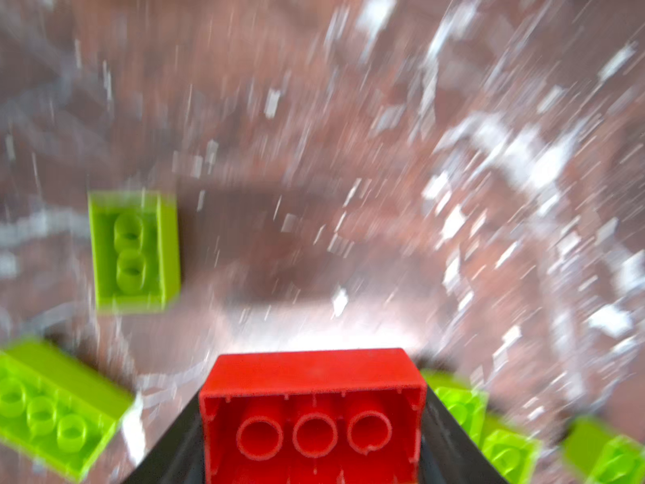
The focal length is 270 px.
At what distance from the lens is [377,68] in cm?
15.9

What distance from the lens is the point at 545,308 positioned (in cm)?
18.5

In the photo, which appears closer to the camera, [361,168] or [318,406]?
[318,406]

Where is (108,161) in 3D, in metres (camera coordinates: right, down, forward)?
(-0.116, -0.041, 0.144)

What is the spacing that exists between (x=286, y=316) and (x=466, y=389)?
11.6 cm

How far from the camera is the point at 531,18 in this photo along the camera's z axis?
0.17 metres

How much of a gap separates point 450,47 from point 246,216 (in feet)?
0.50

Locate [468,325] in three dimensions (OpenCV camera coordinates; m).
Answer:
(0.094, 0.051, 0.179)

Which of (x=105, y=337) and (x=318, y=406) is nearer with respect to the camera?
(x=318, y=406)

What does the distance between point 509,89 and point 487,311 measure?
0.428ft

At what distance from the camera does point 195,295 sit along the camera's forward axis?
15.6cm

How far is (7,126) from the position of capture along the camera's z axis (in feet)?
0.45

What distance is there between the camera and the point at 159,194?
0.15m

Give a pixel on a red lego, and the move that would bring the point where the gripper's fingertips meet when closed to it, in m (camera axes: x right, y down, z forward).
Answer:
(311, 377), offset (0.000, -0.014, -0.015)

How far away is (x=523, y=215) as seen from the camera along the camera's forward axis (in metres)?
0.18

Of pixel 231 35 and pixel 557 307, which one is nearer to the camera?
pixel 231 35

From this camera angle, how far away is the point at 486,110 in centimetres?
16.9

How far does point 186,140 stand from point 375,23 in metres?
0.12
